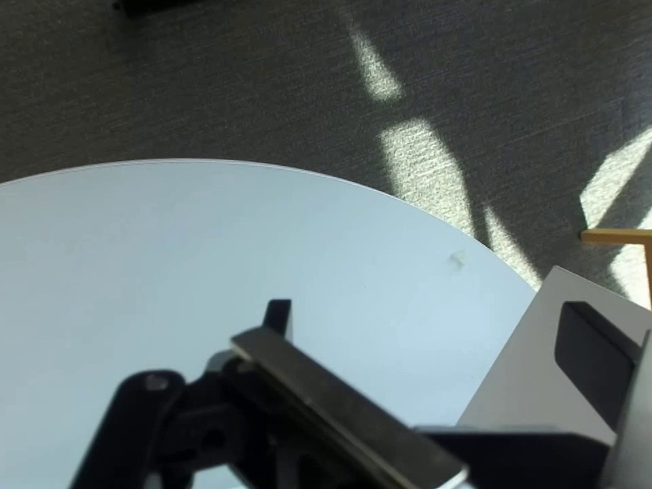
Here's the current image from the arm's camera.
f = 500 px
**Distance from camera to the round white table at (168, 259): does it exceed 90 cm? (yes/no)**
No.

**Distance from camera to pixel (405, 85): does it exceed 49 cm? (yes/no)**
Yes.

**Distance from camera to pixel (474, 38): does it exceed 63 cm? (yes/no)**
Yes.

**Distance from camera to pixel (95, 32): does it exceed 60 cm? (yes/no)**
Yes.

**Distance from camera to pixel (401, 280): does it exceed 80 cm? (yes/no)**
No.

